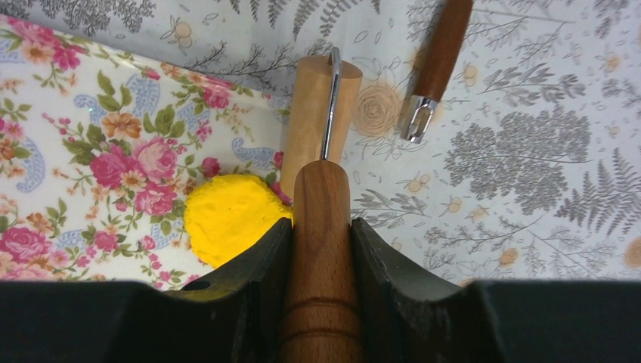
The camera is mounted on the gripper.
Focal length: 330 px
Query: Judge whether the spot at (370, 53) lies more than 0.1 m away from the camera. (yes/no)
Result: Yes
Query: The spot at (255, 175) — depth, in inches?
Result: About 9.7 in
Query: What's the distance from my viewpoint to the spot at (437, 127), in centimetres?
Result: About 28.2 cm
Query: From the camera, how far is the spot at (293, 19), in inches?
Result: About 9.3 in
